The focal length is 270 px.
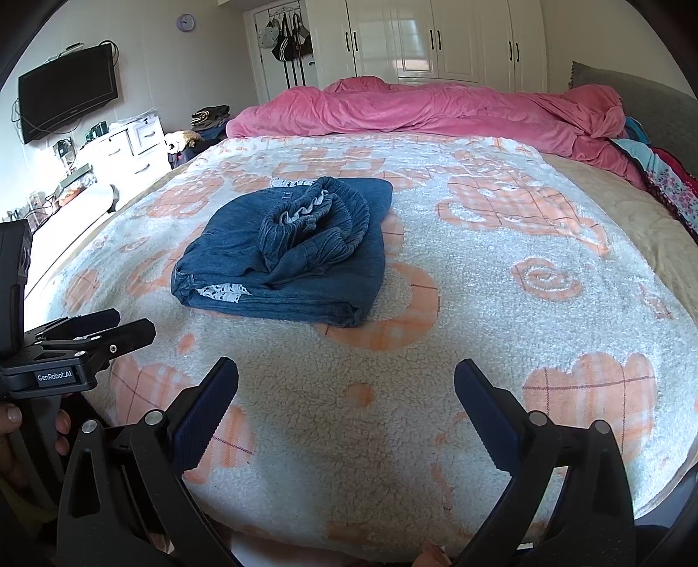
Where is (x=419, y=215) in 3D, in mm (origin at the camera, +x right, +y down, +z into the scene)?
(86, -84, 300)

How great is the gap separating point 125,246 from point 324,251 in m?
0.41

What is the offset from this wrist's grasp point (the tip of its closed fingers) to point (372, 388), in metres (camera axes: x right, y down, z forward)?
(0.014, 0.024, 0.021)

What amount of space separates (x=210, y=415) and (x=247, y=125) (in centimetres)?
103.7

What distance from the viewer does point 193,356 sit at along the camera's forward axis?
180 millimetres

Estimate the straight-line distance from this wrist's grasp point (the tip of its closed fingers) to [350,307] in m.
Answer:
0.05

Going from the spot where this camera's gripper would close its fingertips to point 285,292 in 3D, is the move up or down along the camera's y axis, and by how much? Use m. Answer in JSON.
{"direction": "up", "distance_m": 0.033}

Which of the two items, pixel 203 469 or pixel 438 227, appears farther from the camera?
pixel 438 227

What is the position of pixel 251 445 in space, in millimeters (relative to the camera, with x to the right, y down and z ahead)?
(-56, 94, 130)

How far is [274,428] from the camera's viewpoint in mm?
138

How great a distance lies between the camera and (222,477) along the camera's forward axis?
0.380 ft

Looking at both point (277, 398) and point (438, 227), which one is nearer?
point (277, 398)

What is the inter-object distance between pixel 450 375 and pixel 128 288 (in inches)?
14.31

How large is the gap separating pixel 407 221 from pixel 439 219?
3.7 centimetres

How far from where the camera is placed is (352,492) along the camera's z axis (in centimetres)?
10.8

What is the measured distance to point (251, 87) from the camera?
255.1 cm

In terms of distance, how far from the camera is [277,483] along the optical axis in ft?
0.38

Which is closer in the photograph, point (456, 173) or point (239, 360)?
point (239, 360)

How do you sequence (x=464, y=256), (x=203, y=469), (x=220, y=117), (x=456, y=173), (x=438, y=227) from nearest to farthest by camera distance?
(x=203, y=469) < (x=464, y=256) < (x=438, y=227) < (x=456, y=173) < (x=220, y=117)

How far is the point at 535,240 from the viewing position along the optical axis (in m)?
0.24

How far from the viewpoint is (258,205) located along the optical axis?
0.891ft

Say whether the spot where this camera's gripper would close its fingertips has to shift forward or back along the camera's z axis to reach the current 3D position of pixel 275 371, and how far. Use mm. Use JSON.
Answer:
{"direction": "forward", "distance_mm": 36}

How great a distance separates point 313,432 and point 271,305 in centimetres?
9.9

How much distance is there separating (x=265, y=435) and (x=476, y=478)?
4.78 inches

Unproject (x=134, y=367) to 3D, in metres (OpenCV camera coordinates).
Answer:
(-0.193, 0.073, 0.178)

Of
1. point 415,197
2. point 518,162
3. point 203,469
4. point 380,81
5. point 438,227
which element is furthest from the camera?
point 380,81

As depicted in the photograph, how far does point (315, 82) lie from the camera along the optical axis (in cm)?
255.2
